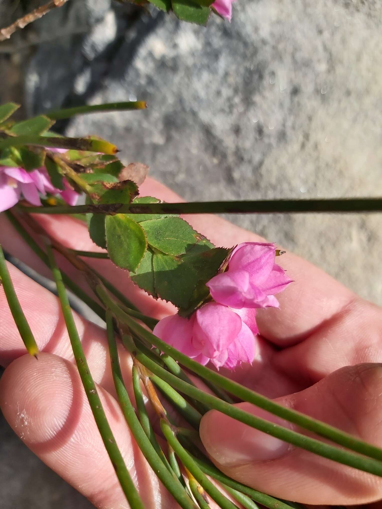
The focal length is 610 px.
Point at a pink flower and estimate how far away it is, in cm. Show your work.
Position in the image: (211, 336)
Endpoints: (155, 327), (253, 342)
Apparent size = sqrt((253 - 155)^2 + (342 - 327)^2) = 99 px
Actual size: about 1.9 cm
Depth = focal length * actual size / apparent size = 610 * 1.9 / 99 = 11.7 cm
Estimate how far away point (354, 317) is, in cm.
17.5
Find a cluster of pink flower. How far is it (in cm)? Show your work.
Position in the image: (229, 309)
Endpoints: (189, 356), (275, 247)
Apparent size = sqrt((275 - 189)^2 + (356 - 247)^2) = 139 px
Actual size: about 2.6 cm
Depth = focal length * actual size / apparent size = 610 * 2.6 / 139 = 11.4 cm
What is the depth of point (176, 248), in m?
0.125
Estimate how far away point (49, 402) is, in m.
0.137
